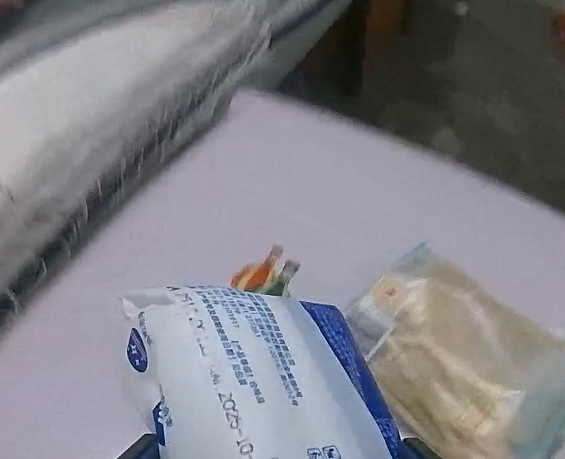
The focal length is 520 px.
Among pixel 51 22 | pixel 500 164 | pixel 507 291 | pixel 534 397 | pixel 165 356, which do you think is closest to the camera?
pixel 165 356

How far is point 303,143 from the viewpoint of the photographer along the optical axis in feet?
1.220

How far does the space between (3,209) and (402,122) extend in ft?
3.552

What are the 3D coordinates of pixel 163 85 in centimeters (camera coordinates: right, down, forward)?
(-8.1, -10.2, 35.3)

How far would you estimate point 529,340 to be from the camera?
8.76 inches

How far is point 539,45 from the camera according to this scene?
1.614m

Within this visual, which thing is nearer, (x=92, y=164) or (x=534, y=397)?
(x=534, y=397)

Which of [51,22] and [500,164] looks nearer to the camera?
[51,22]

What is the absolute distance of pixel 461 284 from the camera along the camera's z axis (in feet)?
0.807

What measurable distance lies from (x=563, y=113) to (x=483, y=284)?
4.203 feet

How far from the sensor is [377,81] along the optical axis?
52.58 inches

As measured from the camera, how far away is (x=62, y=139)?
11.18 inches

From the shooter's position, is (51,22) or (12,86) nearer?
(12,86)

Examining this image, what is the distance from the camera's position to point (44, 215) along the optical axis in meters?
0.275

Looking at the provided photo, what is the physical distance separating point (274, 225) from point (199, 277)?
0.056 metres

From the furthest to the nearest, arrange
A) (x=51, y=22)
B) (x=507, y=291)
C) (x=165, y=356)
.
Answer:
(x=51, y=22) → (x=507, y=291) → (x=165, y=356)

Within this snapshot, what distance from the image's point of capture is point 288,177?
34.3 cm

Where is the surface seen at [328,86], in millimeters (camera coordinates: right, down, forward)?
(114, -356, 1278)

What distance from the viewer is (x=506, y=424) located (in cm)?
20.4

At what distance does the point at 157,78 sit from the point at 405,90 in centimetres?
108.3

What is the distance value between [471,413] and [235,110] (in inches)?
11.23

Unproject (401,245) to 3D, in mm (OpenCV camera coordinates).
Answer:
(69, 9, 305)

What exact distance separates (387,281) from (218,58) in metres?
0.243
